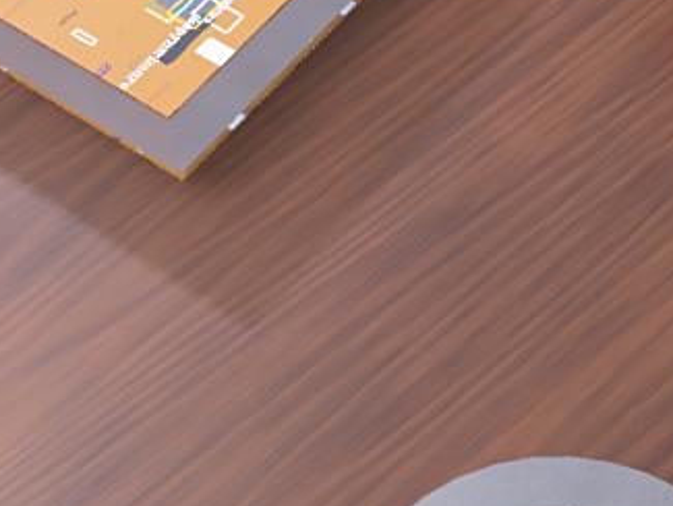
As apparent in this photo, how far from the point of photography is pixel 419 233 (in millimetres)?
470

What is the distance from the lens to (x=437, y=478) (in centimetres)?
42.6

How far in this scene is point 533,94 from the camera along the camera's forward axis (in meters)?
0.497

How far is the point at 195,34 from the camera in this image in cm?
47.6
